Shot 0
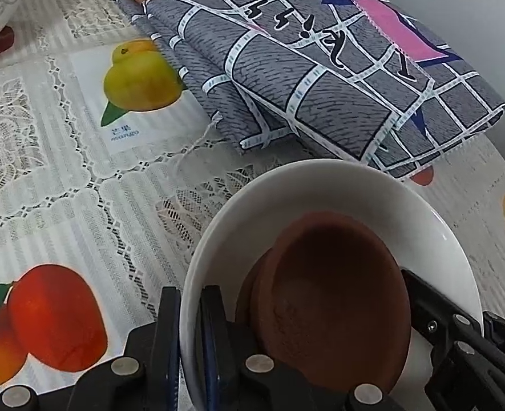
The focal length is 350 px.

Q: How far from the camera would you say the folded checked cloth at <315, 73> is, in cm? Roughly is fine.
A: roughly 16 centimetres
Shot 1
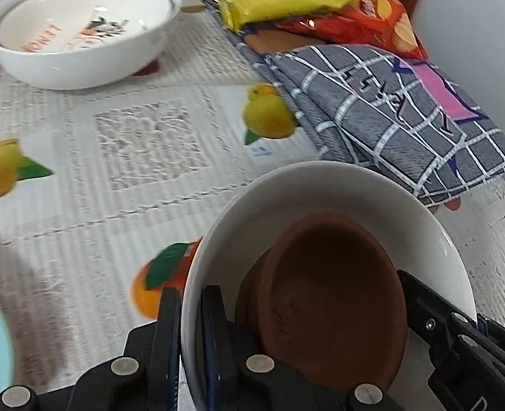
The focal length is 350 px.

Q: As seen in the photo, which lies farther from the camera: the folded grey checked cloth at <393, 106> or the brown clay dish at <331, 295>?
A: the folded grey checked cloth
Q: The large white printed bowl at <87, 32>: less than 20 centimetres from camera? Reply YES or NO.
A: NO
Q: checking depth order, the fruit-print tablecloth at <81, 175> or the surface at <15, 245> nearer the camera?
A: the surface at <15, 245>
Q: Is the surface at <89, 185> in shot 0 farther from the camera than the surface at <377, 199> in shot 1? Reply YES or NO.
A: YES
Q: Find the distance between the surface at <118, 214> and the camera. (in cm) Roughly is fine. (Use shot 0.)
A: roughly 16 centimetres
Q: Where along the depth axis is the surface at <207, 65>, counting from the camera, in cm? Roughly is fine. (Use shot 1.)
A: roughly 35 centimetres
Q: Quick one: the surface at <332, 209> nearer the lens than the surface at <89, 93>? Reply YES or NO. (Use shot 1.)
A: YES
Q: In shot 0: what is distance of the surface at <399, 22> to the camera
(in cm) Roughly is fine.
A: roughly 28 centimetres
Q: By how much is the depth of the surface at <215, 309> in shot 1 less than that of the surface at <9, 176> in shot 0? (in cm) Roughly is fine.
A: 6 centimetres
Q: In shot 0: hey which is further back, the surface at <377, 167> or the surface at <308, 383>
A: the surface at <377, 167>
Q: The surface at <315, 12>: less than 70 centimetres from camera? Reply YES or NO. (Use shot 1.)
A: YES
